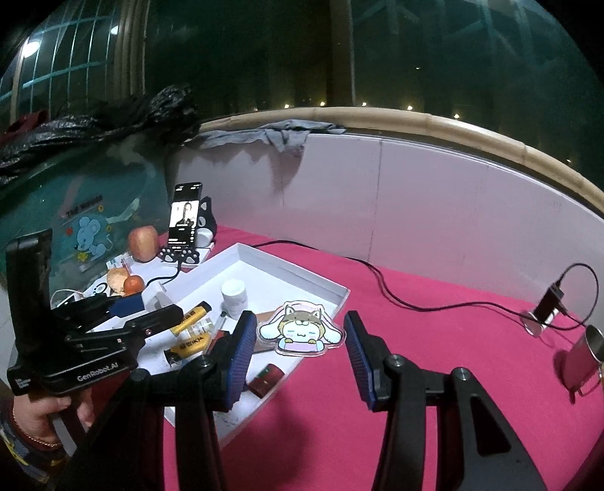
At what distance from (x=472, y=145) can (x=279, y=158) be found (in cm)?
37.7

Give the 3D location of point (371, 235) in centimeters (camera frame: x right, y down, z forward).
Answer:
(14.0, -3.8, 43.7)

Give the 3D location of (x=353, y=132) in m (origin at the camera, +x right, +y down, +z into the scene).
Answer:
(0.102, -0.230, 0.384)

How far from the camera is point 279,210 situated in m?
0.503

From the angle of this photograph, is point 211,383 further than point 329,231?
No

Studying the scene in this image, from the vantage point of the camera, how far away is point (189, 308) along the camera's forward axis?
36.1cm

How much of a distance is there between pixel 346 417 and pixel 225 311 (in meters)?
0.246

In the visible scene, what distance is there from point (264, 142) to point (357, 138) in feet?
0.631

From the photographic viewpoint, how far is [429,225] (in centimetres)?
37.3

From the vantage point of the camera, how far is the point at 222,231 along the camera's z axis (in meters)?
0.580

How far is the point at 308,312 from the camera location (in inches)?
4.44

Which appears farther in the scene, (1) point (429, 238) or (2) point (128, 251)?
(2) point (128, 251)

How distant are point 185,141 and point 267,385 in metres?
0.580

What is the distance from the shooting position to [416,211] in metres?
0.372

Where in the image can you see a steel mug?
[583, 363]

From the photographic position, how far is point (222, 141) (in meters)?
0.462

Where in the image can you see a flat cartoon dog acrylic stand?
(302, 329)

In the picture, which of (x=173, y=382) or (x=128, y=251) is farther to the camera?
(x=128, y=251)

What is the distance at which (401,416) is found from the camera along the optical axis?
0.156ft
